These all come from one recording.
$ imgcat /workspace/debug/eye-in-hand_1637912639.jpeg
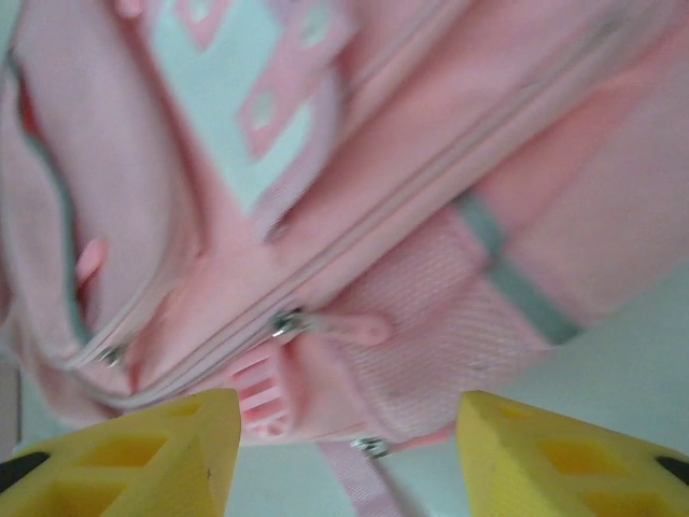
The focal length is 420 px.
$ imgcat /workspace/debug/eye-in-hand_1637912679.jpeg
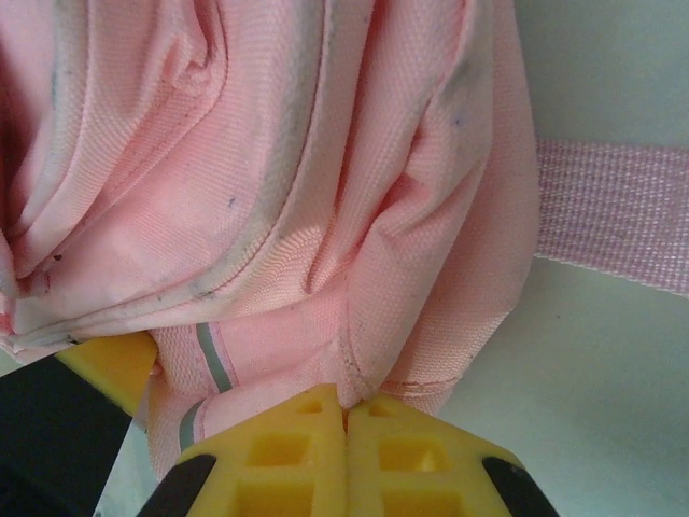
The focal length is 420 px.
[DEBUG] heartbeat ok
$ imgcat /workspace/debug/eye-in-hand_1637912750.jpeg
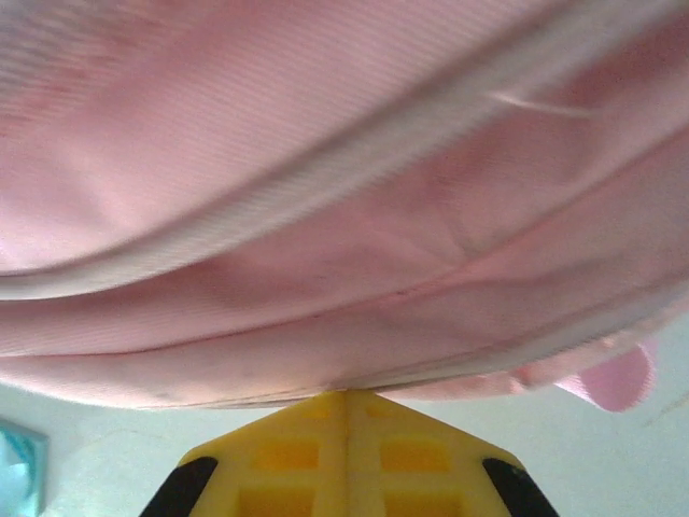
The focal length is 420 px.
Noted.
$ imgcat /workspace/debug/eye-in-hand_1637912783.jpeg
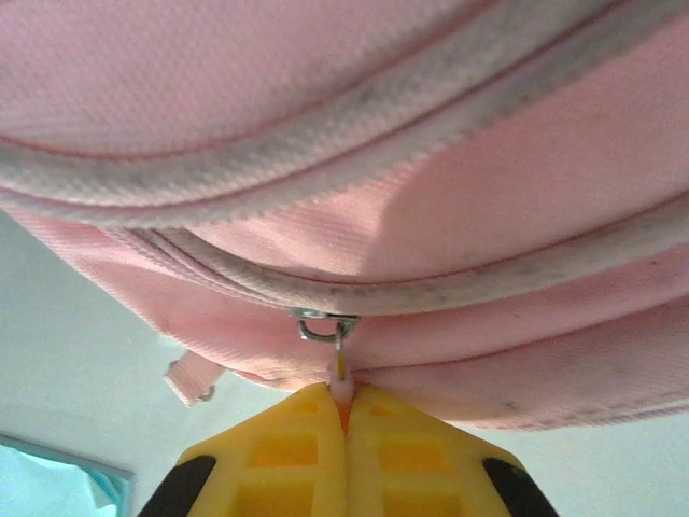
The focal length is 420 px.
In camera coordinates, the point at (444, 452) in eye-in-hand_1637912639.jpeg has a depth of 7.4 inches.
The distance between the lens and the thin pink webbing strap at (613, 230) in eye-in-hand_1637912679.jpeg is 3.2 inches.
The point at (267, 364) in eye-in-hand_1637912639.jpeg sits 6.8 inches from the camera.
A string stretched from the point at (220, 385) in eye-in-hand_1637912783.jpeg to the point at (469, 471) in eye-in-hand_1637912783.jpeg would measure 5.3 inches.
